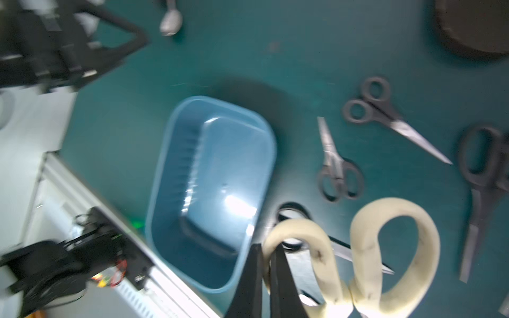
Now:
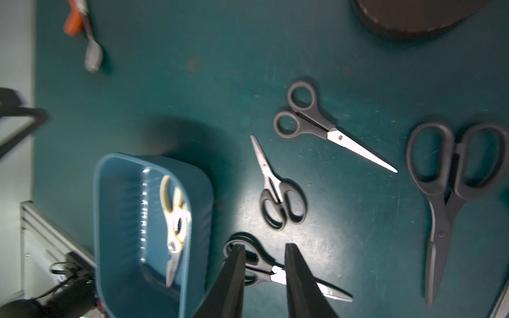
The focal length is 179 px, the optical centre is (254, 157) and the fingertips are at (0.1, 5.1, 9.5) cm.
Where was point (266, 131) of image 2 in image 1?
[334, 115]
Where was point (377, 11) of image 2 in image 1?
[461, 31]
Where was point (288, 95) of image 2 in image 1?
[363, 86]
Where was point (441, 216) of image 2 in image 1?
[485, 202]
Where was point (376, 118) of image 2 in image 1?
[437, 116]
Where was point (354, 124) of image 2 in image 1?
[416, 119]
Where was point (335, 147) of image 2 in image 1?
[397, 136]
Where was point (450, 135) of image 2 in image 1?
[500, 137]
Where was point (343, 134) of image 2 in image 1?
[407, 126]
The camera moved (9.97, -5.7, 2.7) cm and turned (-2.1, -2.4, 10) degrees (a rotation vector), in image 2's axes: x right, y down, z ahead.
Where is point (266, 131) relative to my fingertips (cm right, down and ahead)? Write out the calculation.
Match in image 1: (334, 115)
Lens distortion: small
Without the rotation = (334, 115) rotated by (2.1, 2.4, -10) degrees = (335, 93)
Parallax in x = 335 − 266 = 69 px
Pixels from centre = 335 − 254 = 81 px
Depth = (focal length × move right − pixels from centre × move ahead) ÷ parallax = (179 × 9.97 − 81 × 2.7) ÷ 69 = (1784.63 − 218.7) ÷ 69 = 1565.93 ÷ 69 = 22.7 cm
Right of the camera ≈ 1.5 cm
Down from the camera ≈ -3.0 cm
From the fingertips = (right, down, depth) − fingertips = (1.5, -3.0, 22.7) − (0.1, 5.1, 9.5) = (1.4, -8.1, 13.2) cm
Between the fingers? no
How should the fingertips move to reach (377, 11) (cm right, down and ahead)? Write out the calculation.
Match in image 1: (461, 31)
Lens distortion: small
Without the rotation = (461, 31) rotated by (2.1, 2.4, -10) degrees = (458, -24)
Parallax in x = 458 − 377 = 81 px
Pixels from centre = 458 − 254 = 204 px
Depth = (focal length × move right − pixels from centre × move ahead) ÷ parallax = (179 × 9.97 − 204 × 2.7) ÷ 81 = (1784.63 − 550.8) ÷ 81 = 1233.83 ÷ 81 = 15.2 cm
Right of the camera ≈ 10.4 cm
Down from the camera ≈ -11.6 cm
From the fingertips = (right, down, depth) − fingertips = (10.4, -11.6, 15.2) − (0.1, 5.1, 9.5) = (10.3, -16.7, 5.7) cm
Between the fingers? no
